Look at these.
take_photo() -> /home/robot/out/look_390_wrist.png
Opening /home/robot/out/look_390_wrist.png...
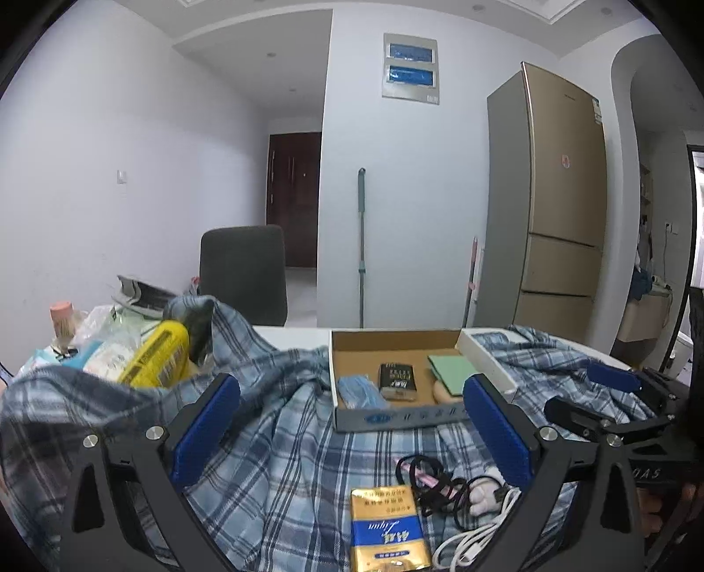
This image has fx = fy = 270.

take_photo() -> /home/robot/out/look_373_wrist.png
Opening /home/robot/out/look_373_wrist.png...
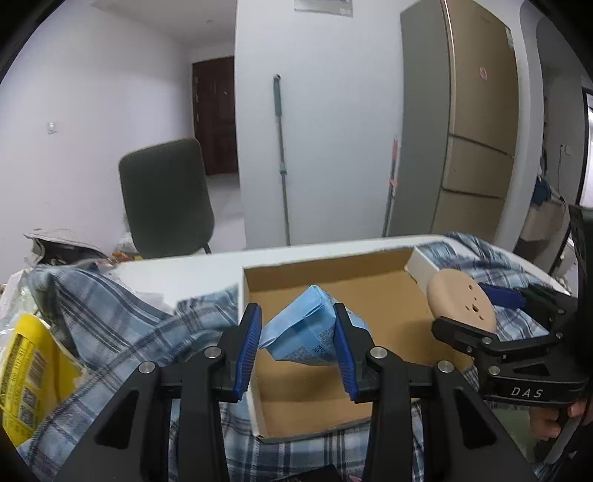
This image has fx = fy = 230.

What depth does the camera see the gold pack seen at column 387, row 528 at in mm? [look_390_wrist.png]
150

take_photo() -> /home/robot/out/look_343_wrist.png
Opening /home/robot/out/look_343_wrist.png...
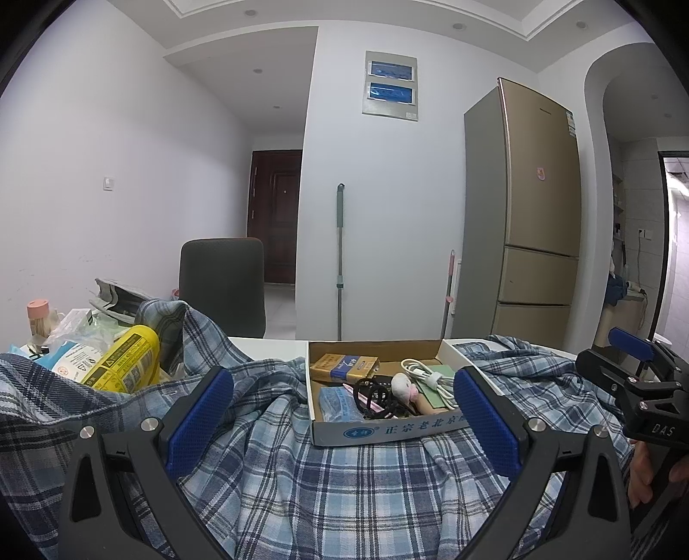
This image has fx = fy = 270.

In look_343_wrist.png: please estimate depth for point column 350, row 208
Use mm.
1398

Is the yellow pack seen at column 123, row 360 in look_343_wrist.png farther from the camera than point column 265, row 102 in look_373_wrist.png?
No.

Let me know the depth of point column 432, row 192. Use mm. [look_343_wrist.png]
1375

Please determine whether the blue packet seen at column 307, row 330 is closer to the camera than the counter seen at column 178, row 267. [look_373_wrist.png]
Yes.

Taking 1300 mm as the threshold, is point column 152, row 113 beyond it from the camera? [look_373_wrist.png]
Yes.

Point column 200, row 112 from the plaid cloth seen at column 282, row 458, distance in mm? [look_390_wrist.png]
2731

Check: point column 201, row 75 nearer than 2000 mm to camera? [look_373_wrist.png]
No.

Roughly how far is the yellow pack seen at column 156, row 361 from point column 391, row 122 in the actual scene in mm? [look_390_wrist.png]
1506

